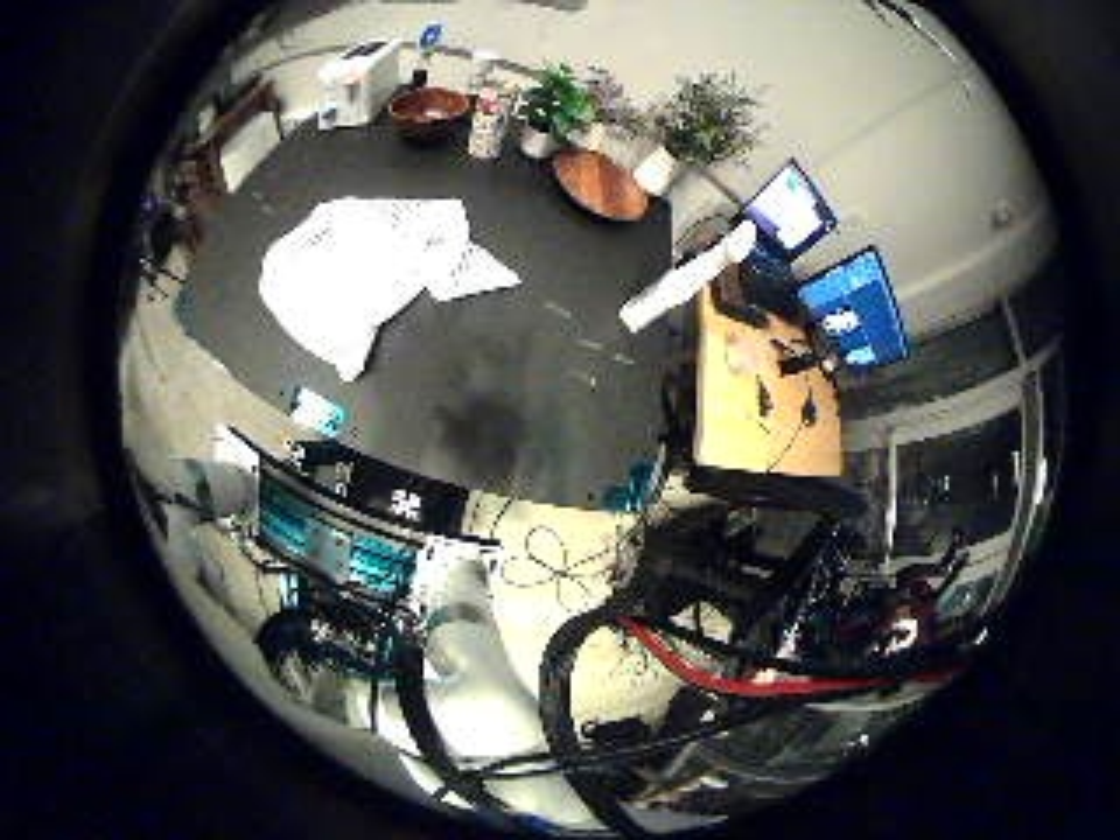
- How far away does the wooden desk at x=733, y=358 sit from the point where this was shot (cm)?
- ~64.8 cm.
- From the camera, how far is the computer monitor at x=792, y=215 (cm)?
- ~61.0 cm.
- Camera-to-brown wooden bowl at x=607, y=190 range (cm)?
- ~58.8 cm.
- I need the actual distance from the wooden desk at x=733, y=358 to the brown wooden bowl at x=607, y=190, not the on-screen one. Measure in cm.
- ~53.9 cm.
